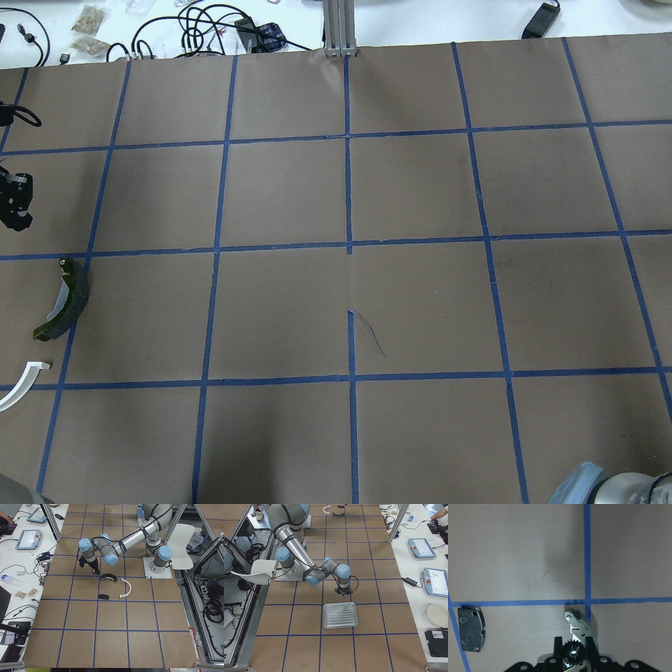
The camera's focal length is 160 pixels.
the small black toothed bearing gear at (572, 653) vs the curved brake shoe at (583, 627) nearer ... small black toothed bearing gear
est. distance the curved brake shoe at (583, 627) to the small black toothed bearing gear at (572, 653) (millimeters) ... 124
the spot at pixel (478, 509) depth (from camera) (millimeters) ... 235
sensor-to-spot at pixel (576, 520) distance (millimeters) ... 239
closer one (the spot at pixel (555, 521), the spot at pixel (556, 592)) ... spot at pixel (555, 521)
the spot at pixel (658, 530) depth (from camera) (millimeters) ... 243
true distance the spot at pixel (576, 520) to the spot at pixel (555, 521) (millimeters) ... 31
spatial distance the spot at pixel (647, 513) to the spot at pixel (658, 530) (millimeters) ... 32
